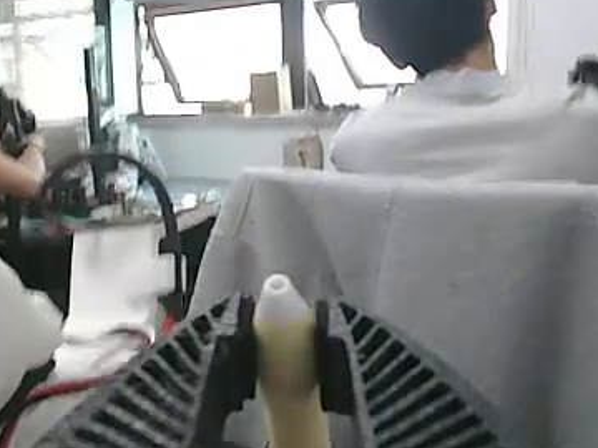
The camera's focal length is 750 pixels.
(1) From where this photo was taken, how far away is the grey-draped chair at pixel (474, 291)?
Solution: ~651 millimeters.
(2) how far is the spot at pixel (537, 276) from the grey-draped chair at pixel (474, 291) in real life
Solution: ~55 millimeters.
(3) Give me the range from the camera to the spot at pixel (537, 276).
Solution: ~627 millimeters.
